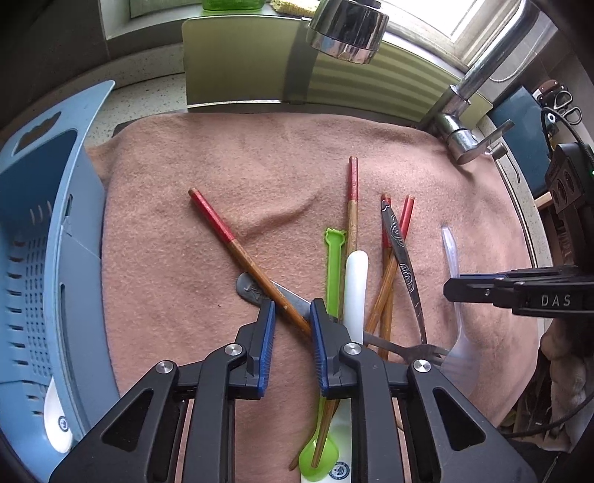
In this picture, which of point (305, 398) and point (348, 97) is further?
point (348, 97)

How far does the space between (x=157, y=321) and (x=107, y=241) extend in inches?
2.71

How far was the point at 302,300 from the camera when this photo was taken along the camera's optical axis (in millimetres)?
131

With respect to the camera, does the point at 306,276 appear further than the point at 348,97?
No

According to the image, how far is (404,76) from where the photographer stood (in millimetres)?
204

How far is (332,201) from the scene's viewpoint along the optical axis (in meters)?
0.157

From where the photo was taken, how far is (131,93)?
194mm

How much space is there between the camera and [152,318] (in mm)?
115

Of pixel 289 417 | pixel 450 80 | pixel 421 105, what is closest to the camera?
pixel 289 417

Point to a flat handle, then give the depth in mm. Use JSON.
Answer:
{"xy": [332, 267], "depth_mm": 143}

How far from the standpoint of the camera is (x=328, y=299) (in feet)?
0.446

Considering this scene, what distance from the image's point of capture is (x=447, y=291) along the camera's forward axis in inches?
5.76

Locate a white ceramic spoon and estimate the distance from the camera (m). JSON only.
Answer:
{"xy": [355, 282], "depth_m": 0.118}

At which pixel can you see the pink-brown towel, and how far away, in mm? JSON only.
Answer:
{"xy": [222, 178], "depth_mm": 148}

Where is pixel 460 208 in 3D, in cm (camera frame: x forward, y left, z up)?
(19.4, -17.9, 4.1)

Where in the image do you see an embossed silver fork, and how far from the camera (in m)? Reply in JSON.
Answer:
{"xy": [402, 267], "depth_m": 0.141}

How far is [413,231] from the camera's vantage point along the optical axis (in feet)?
0.551

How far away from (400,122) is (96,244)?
37.4 centimetres

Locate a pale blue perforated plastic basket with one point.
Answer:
(40, 260)

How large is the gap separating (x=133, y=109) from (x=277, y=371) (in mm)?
307

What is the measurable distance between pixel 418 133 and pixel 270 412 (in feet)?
0.995

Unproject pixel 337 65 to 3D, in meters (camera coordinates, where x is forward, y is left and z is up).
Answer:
(0.193, -0.050, 0.203)
